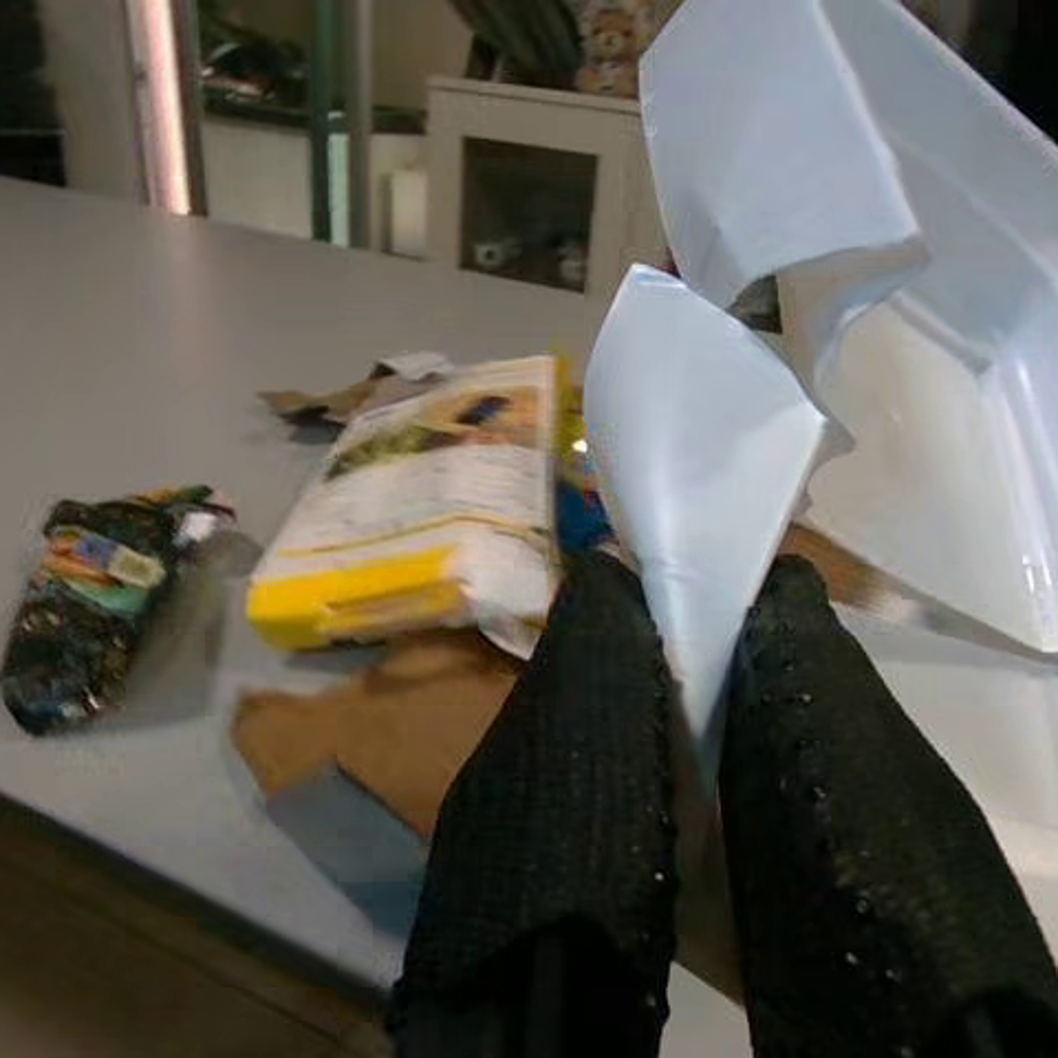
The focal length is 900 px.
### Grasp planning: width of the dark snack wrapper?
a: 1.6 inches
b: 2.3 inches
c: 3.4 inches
a

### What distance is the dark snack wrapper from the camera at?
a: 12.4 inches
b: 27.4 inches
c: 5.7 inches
a

